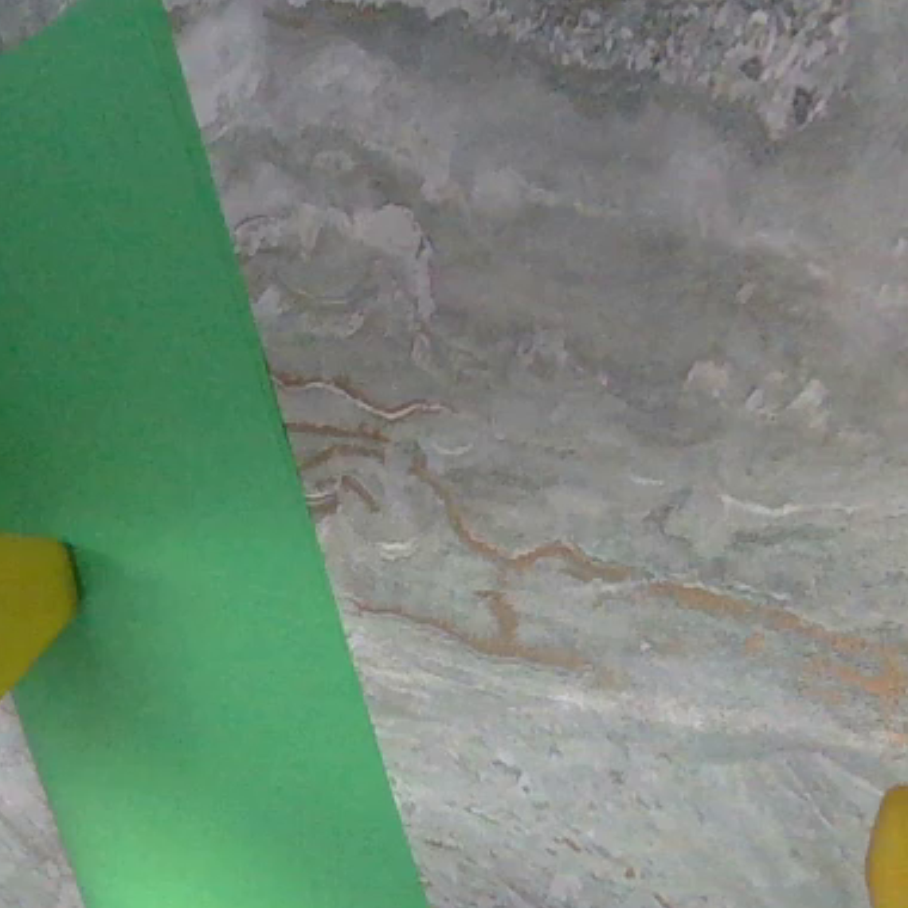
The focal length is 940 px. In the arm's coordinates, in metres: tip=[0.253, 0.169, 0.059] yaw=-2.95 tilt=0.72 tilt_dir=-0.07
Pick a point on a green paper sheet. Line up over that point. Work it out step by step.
Green paper sheet: pixel (37, 211)
Spot straight below the gripper: (631, 673)
Gap right in the image ~ -0.129 m
Gap up in the image ~ 0.065 m
Image right, in the arm's axes = (cos(yaw), sin(yaw)) = (cos(-2.95), sin(-2.95)) = (-0.982, -0.190)
Image up, in the arm's axes = (-sin(yaw), cos(yaw)) = (0.190, -0.982)
Move = gap right * image right + gap up * image up = -0.129 * (-0.982, -0.190) + 0.065 * (0.190, -0.982) = (0.139, -0.039) m
Target = tip + move = (0.253, 0.169) + (0.139, -0.039) = (0.392, 0.130) m
Length of the move = sqrt(0.139**2 + (-0.039)**2) = 0.144 m
Lined up before the move (within 0.02 m)? 0.144 >= 0.02, so no
